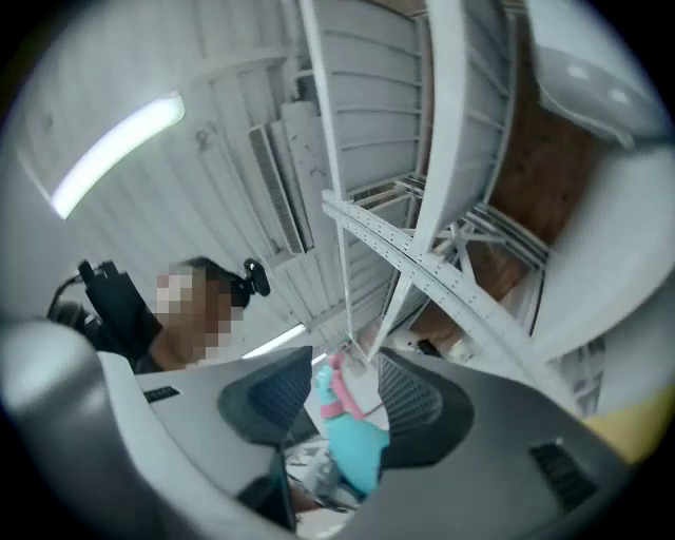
[request] depth of the rack uprights at pixel (422,268)
Answer in a sentence.
[reply] The camera is 48.7 cm from the rack uprights at pixel (422,268).
[request] depth of pixel (377,129)
Answer in a sentence.
[reply] The camera is 56.9 cm from pixel (377,129).
[request] depth of pixel (225,357)
Answer in a sentence.
[reply] The camera is 254.1 cm from pixel (225,357).
[request] depth of pixel (321,205)
Answer in a sentence.
[reply] The camera is 149.4 cm from pixel (321,205).
